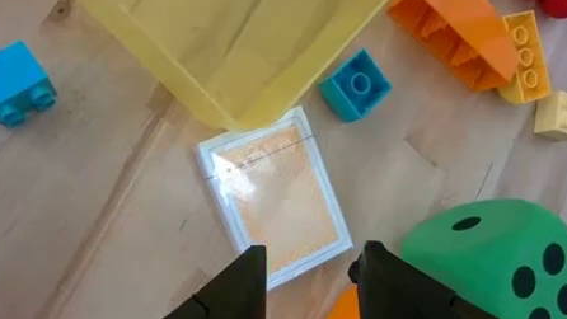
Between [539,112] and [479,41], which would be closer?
[479,41]

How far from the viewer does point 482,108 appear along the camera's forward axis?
1.031 feet

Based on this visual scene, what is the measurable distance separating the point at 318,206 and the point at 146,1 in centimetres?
14.8

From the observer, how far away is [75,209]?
0.682 feet

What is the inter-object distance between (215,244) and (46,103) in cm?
11.3

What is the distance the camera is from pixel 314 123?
263 mm

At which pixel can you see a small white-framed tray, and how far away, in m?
(273, 197), 0.229 m

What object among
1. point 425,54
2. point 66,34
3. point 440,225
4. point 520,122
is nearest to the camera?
point 66,34

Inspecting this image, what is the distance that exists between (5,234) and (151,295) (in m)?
0.08

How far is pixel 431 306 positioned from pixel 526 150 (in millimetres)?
310

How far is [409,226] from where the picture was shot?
28.3 centimetres

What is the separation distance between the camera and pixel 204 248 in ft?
0.76

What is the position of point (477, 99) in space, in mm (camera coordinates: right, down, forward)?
(144, -44, 313)

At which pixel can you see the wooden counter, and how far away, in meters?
[18,235], 0.197 meters

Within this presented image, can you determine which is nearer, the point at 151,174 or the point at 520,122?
the point at 151,174

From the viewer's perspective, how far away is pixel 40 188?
0.665 feet

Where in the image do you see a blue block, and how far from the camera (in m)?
(5, 81), 0.174 m

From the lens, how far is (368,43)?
0.28 metres

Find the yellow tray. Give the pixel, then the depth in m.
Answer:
(234, 19), 0.248 m

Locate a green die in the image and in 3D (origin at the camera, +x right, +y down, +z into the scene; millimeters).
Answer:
(500,267), at (111, 56, 210)

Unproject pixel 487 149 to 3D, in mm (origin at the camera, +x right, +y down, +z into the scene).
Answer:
(153, -7, 314)

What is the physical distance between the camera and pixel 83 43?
0.708 ft
